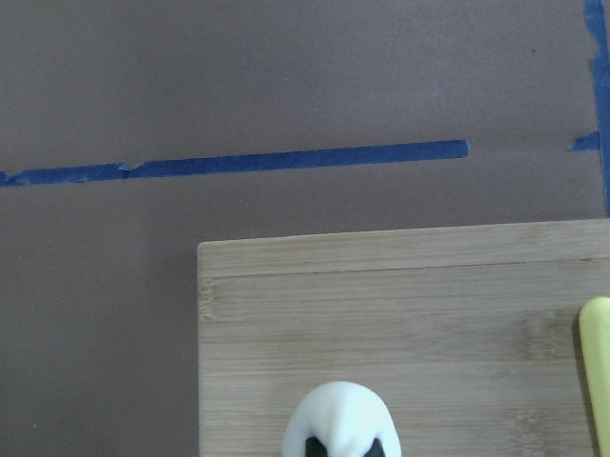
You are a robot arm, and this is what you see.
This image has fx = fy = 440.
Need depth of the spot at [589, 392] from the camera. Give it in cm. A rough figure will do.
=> 21 centimetres
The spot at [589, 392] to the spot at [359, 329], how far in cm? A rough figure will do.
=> 11 centimetres
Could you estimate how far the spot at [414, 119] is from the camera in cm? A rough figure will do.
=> 25 centimetres
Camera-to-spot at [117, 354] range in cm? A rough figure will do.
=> 25 centimetres
